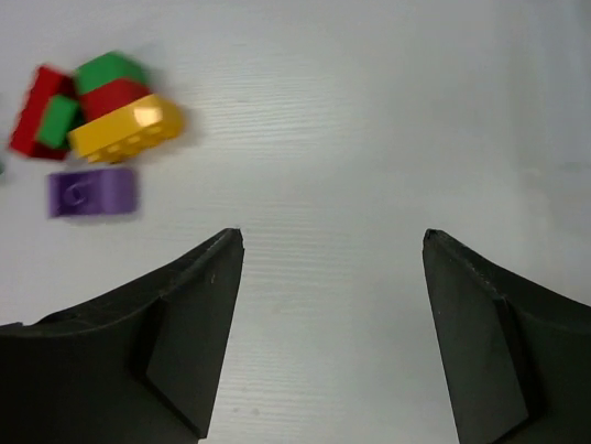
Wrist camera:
The purple brick @ (x=106, y=191) is the target; the vertical direction the green brick @ (x=110, y=66) needs to travel in the image is down.
The direction the green brick @ (x=110, y=66) must move sideways to be horizontally centred in the image is right.
The sideways direction that takes the gripper away from the purple brick @ (x=106, y=191) is right.
